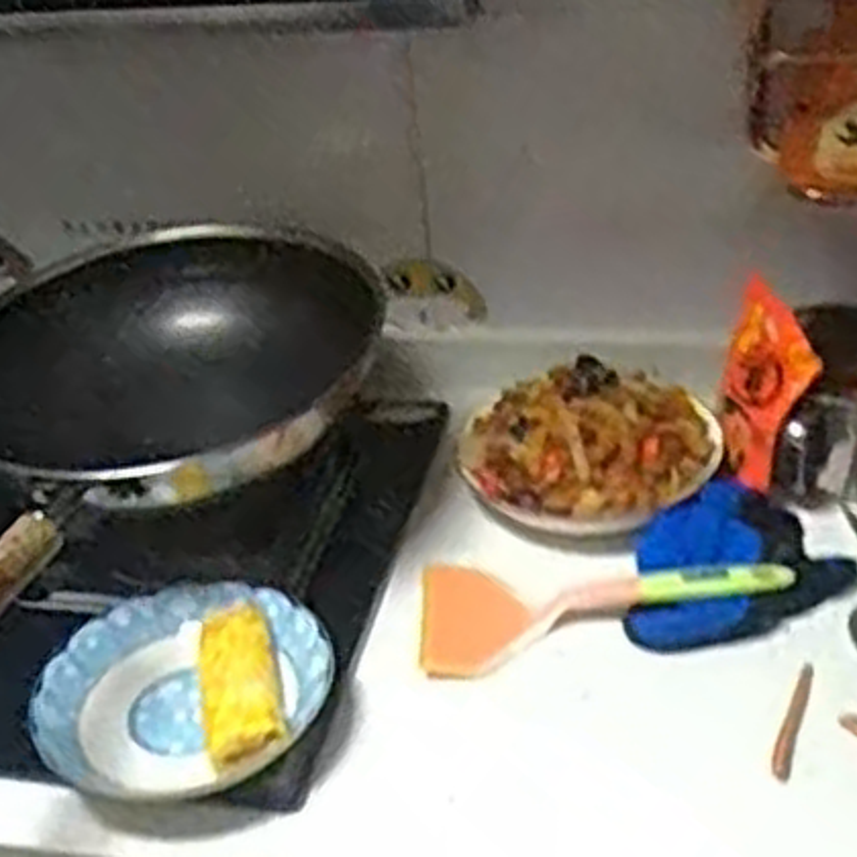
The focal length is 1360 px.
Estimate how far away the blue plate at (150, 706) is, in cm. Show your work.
Endpoints: (34, 690), (331, 690)
Real size: about 19.4 cm
Apparent size = 331 - 34 = 297 px
Distance = focal length * real size / apparent size = 1360 * 19.4 / 297 = 88.8 cm
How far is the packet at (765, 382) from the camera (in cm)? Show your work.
Endpoints: (789, 306), (738, 480)
Real size: about 13.1 cm
Apparent size = sqrt((789 - 738)^2 + (480 - 306)^2) = 181 px
Distance = focal length * real size / apparent size = 1360 * 13.1 / 181 = 98.4 cm
